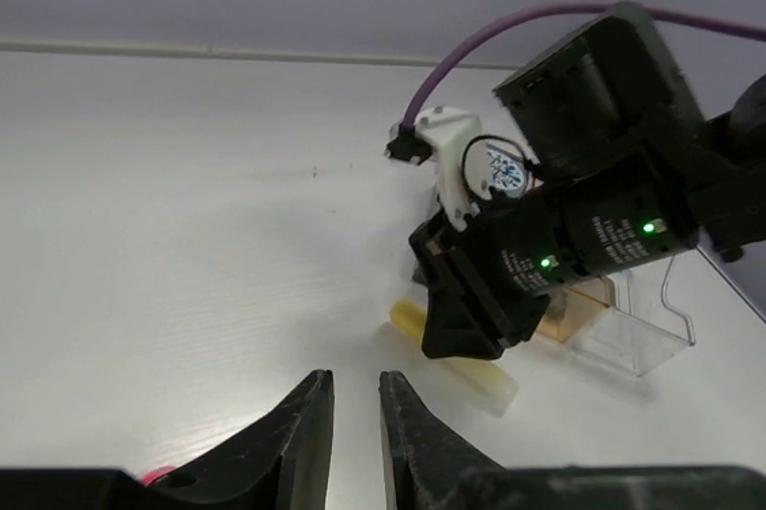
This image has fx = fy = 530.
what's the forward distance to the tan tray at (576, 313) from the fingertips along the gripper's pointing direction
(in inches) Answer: approx. 8.1in
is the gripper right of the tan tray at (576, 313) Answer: nope
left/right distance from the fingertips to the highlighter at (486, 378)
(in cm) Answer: 9.6cm right
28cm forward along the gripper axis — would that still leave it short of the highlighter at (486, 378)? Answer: nope
